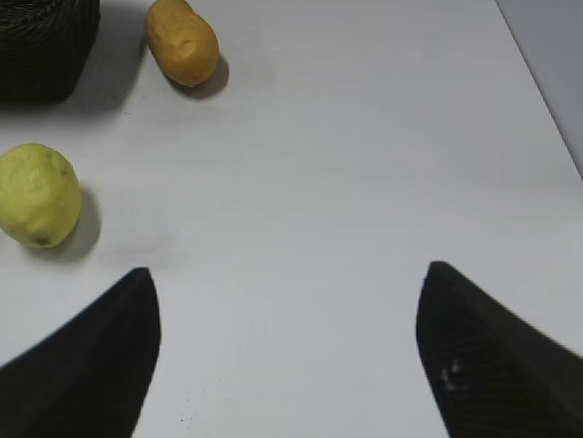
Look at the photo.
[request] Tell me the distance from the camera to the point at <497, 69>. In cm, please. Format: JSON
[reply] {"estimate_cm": 47.8}
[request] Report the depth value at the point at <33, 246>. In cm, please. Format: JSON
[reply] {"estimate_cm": 35.7}
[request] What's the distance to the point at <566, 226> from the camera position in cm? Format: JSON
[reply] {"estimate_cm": 37.3}
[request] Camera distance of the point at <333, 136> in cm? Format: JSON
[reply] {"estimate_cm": 43.6}
